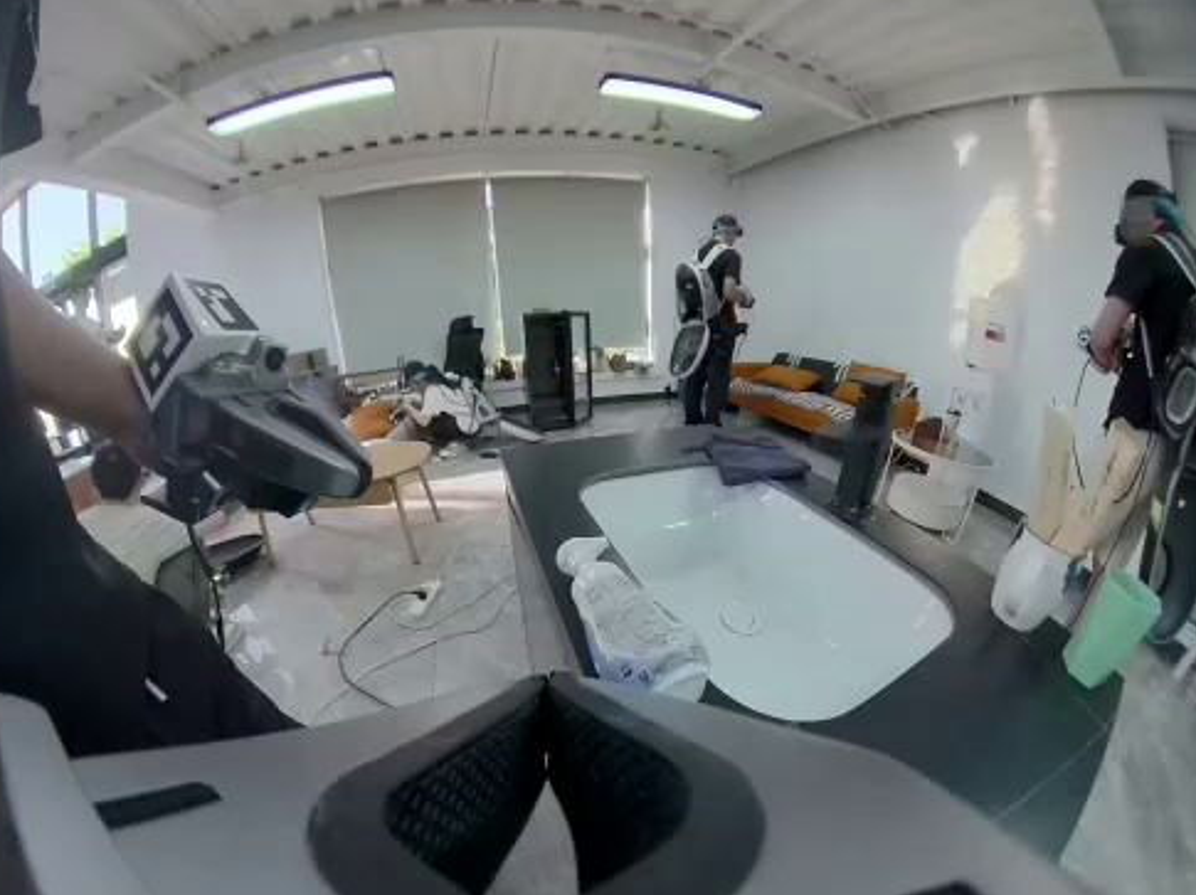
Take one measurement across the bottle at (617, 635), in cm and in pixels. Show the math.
Physical size ≈ 5.8 cm
Edges: (590, 662), (654, 600)
Size in pixels = √((654 − 590)² + (662 − 600)²) = 89 px
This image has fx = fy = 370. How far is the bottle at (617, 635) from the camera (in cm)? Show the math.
Depth = focal length × physical size ÷ size in pixels = 370 × 5.8 ÷ 89 = 24.1 cm
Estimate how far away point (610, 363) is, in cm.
406.7
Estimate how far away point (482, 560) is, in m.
1.64
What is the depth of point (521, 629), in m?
1.27
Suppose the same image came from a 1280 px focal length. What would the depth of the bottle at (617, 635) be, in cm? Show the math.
Depth = focal length × physical size ÷ size in pixels = 1280 × 5.8 ÷ 89 = 83.4 cm
